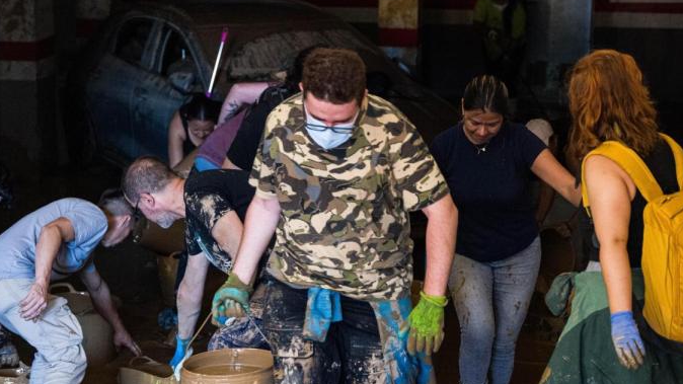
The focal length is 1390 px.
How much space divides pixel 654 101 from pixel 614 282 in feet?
2.32

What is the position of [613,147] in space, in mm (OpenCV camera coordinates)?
(867, -142, 4431)

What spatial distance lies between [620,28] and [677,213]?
452 inches

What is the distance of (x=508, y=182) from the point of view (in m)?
5.67

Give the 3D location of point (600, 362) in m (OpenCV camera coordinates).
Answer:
(0.84, 0.55, 4.52)

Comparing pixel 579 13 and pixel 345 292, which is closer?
pixel 345 292

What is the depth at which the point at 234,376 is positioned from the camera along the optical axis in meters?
5.24

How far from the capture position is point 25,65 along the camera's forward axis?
12025 mm

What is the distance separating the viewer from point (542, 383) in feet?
15.1

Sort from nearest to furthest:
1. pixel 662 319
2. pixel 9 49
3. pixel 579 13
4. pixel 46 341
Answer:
pixel 662 319 < pixel 46 341 < pixel 9 49 < pixel 579 13

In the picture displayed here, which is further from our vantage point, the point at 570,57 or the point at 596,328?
the point at 570,57

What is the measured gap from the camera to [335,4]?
616 inches

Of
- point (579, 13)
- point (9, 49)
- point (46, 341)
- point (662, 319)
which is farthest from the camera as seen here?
point (579, 13)

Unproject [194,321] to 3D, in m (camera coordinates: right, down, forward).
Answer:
(-0.63, 0.56, 5.93)

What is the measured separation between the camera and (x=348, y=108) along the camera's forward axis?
4.65 meters

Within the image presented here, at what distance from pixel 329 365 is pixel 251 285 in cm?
42

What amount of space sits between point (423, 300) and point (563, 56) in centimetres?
1083

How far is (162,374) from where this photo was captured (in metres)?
5.85

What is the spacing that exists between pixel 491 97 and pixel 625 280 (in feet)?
4.46

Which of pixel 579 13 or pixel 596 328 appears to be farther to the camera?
pixel 579 13

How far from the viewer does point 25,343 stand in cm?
761

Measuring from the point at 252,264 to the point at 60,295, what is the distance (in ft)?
7.29

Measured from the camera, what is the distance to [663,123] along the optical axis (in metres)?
13.8
